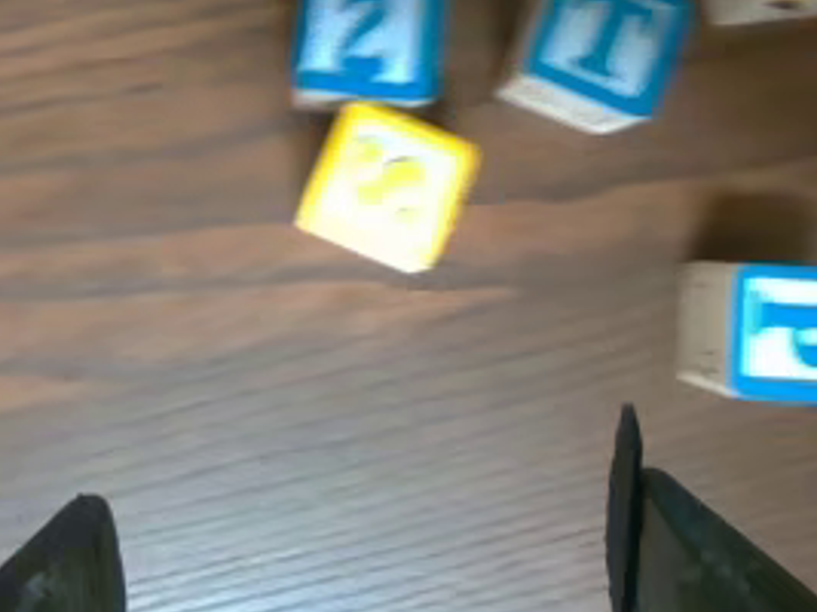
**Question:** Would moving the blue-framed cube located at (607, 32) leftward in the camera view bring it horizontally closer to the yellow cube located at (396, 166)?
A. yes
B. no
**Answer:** A.

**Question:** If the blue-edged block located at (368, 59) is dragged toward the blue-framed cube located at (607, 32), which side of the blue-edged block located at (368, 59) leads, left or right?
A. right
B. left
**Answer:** A.

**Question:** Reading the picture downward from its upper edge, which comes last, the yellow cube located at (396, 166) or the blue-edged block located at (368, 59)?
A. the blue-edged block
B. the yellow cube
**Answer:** B.

